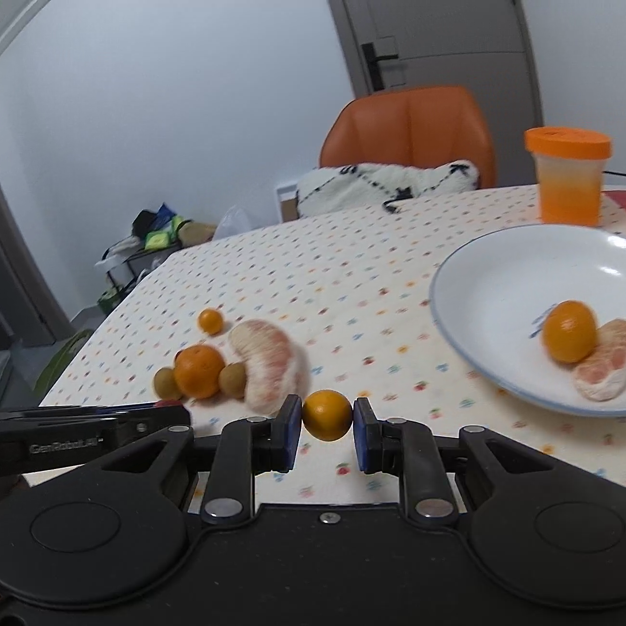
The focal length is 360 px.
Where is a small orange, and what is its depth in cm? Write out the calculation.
Location: (326, 413)
Edge pixels: (327, 389), (327, 441)
Size in the image = 441 − 389 = 52 px
True size ≈ 2.0 cm
Depth = focal length × true size ÷ size in the image = 360 × 2.0 ÷ 52 = 13.8 cm
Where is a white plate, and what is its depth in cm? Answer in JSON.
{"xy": [492, 292], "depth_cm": 26.3}
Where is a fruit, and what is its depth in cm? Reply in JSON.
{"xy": [569, 329], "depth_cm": 17.7}
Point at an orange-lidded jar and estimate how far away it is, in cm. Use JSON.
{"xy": [569, 157], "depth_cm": 27.6}
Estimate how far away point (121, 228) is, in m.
1.946
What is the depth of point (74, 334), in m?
2.324
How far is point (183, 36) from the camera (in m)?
1.265
